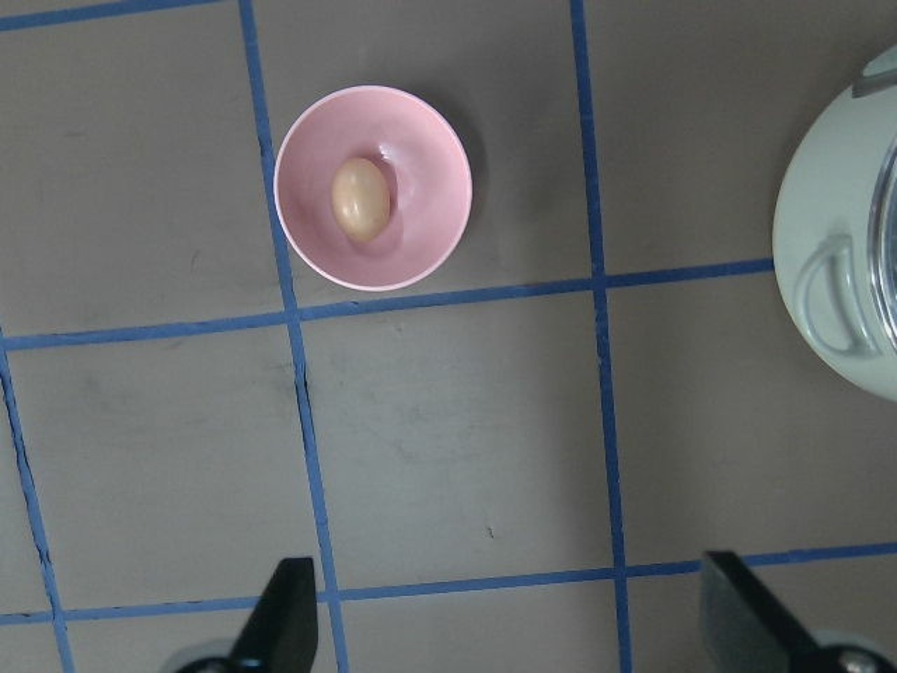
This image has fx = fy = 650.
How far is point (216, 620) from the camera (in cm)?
55.1
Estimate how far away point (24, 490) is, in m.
0.537
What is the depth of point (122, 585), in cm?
54.9
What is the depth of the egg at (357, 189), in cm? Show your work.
Actual size ~ 6.0 cm
Edges: (350, 159), (371, 240)
Size in the image = sqrt((371 - 350)**2 + (240 - 159)**2) = 84 px
Depth = focal length * actual size / size in the image = 650 * 6.0 / 84 = 46.4 cm
